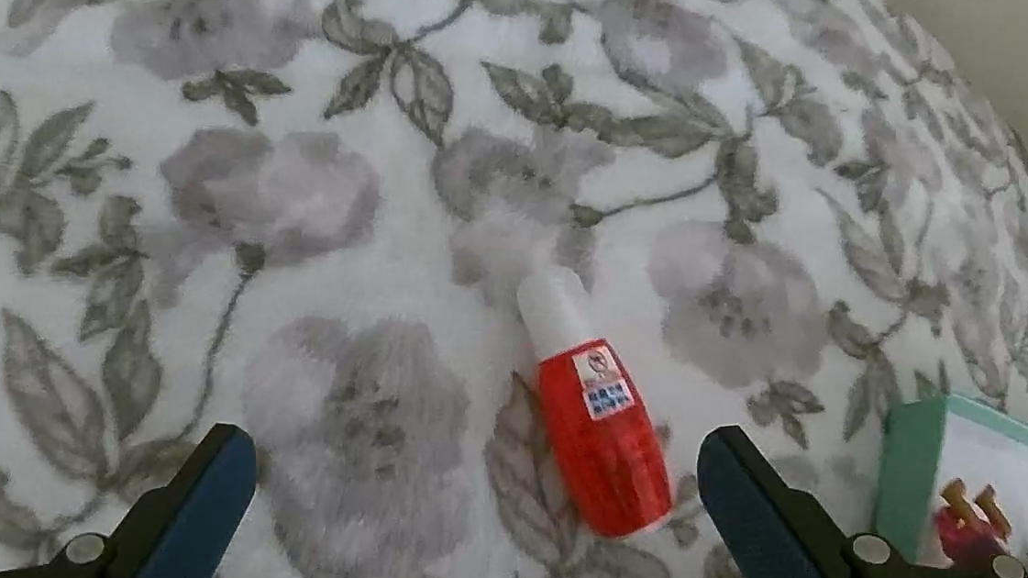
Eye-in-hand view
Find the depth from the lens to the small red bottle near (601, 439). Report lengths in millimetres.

about 136 millimetres

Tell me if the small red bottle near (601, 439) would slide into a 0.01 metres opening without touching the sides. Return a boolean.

false

